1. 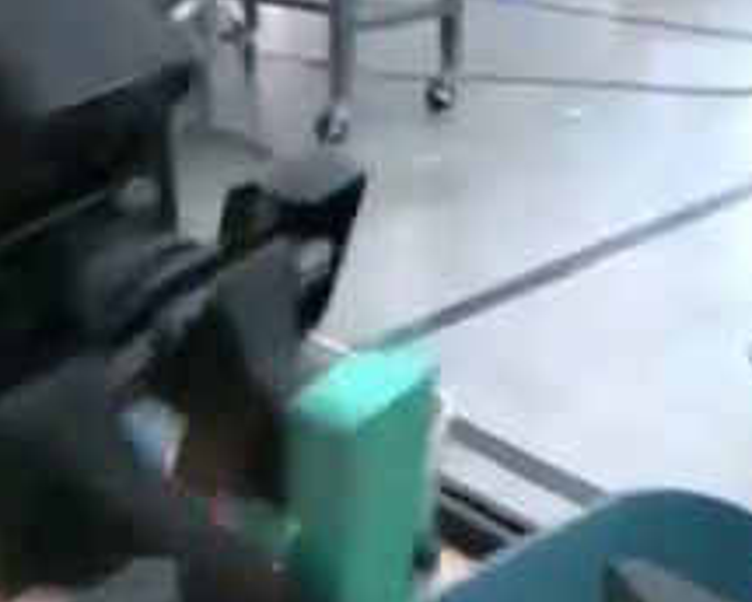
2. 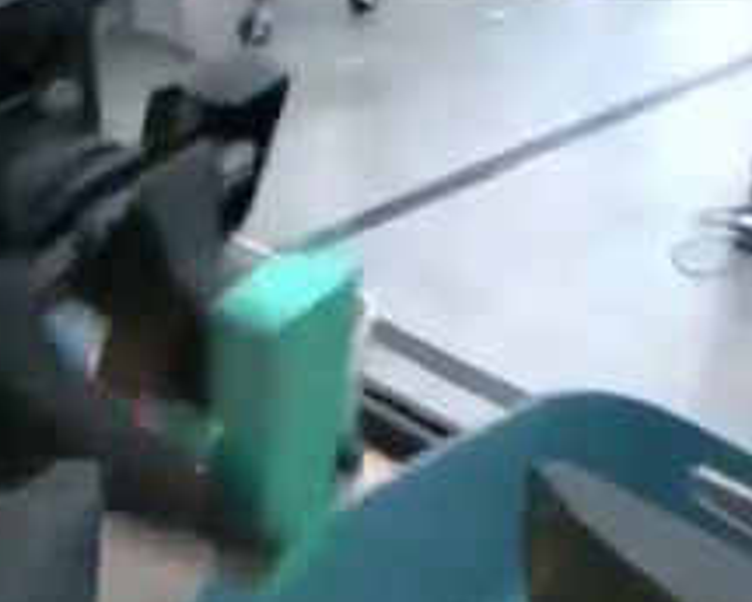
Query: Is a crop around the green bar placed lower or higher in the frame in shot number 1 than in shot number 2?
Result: lower
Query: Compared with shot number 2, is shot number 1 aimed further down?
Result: no
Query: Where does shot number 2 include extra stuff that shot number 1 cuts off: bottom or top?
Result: bottom
